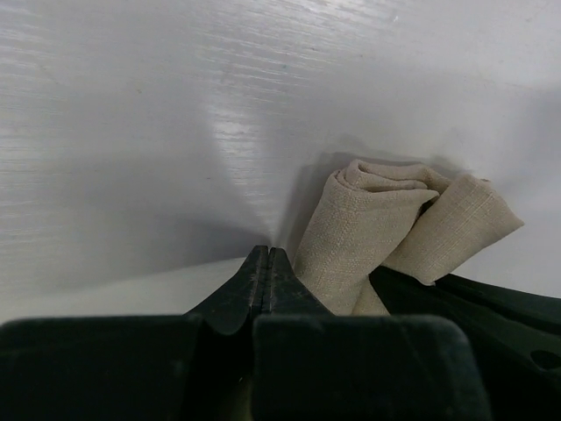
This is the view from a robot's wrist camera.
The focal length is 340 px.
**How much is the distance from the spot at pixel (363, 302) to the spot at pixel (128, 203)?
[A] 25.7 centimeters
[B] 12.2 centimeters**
B

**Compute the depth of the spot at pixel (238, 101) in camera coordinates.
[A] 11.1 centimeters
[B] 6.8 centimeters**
A

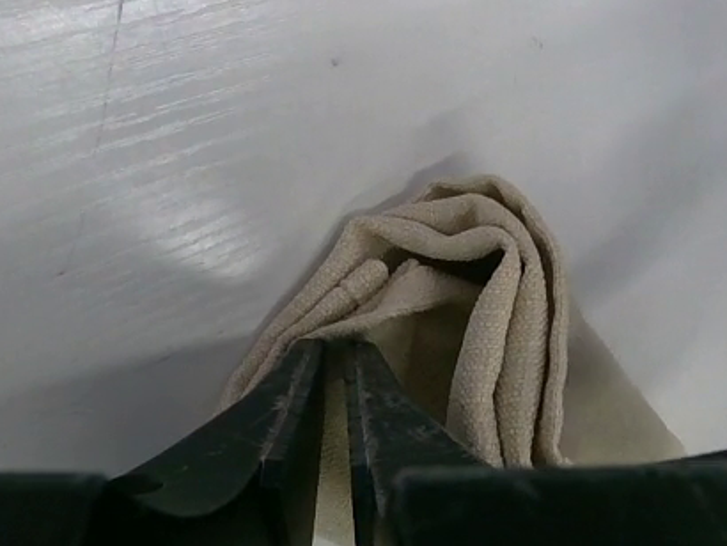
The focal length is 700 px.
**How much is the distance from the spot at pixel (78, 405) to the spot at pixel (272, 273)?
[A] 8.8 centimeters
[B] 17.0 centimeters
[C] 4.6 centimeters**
C

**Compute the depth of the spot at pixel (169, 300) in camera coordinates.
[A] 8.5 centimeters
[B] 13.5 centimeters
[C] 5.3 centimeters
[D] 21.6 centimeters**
B

